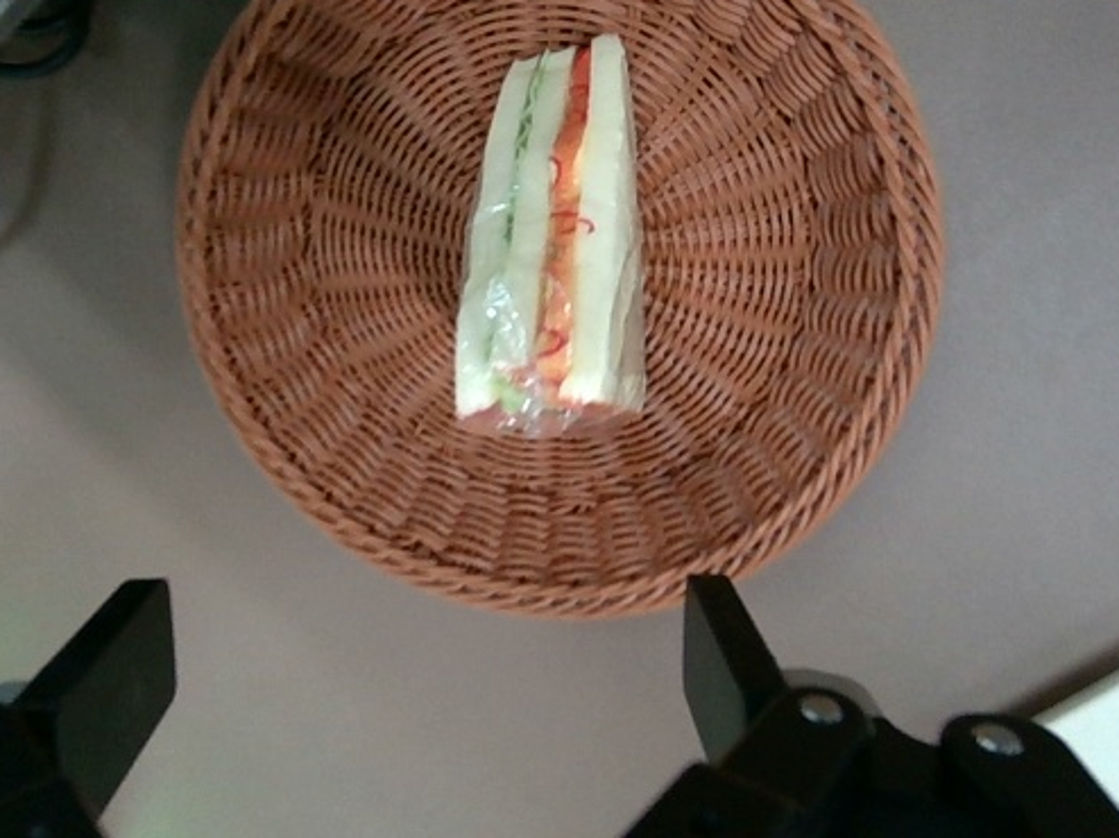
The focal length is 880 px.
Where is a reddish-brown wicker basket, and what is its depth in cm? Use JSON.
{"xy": [343, 107], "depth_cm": 37.5}
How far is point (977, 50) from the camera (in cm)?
34.3
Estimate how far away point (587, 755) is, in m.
0.449
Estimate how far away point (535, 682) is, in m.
0.444
